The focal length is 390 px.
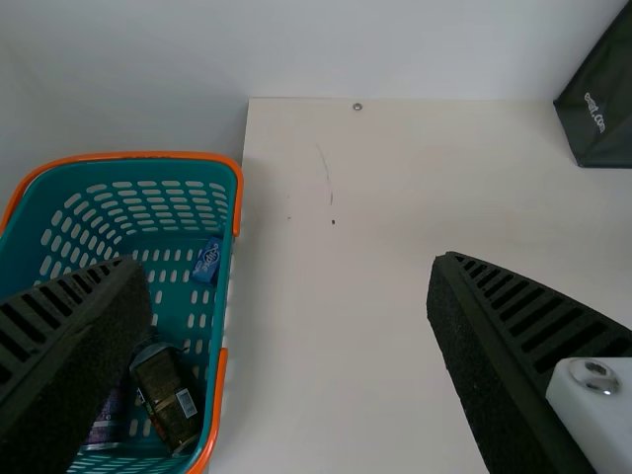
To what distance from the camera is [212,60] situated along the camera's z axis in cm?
55.1

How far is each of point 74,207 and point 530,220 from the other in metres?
0.617

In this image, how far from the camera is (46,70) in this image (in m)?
0.561

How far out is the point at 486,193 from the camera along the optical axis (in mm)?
525

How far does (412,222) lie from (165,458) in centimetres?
42.9

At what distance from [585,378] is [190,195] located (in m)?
0.555

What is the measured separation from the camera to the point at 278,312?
452 millimetres

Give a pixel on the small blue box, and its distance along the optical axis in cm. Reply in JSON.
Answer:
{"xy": [207, 261], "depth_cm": 60.9}

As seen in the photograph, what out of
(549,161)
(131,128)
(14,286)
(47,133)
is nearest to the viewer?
(14,286)

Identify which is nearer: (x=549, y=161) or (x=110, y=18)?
(x=110, y=18)

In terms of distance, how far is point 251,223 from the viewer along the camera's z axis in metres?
0.508

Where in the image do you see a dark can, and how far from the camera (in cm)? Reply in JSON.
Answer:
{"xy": [168, 396], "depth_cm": 47.4}

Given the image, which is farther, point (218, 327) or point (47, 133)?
point (47, 133)

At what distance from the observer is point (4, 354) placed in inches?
2.94

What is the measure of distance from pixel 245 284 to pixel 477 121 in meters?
0.421

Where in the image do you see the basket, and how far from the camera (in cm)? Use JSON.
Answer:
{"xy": [219, 304], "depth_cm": 39.4}

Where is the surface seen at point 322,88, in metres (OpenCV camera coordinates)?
(0.010, -0.220, 0.593)

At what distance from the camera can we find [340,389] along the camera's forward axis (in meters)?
0.412

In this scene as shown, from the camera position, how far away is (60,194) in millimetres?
501

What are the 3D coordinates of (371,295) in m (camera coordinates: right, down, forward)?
(0.067, 0.077, 0.461)
